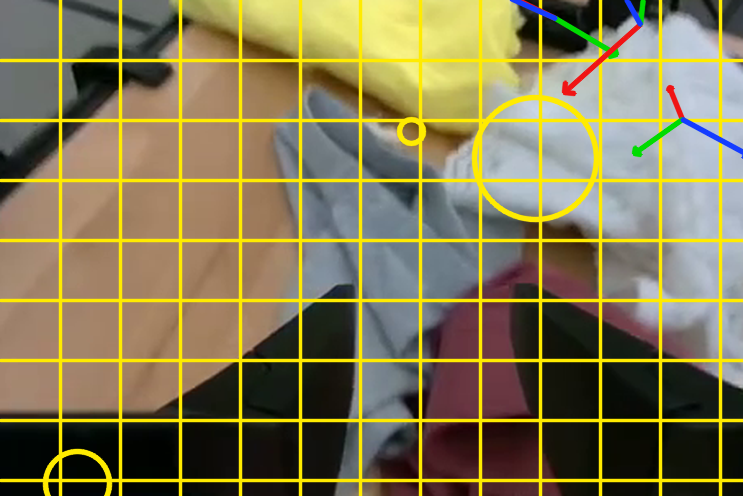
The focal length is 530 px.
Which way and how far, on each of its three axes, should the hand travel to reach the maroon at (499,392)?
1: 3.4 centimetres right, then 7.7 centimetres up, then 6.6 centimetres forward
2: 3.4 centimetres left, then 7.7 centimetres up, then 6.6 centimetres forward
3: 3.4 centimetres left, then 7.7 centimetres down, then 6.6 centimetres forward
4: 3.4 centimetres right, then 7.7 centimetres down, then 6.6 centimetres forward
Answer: 4
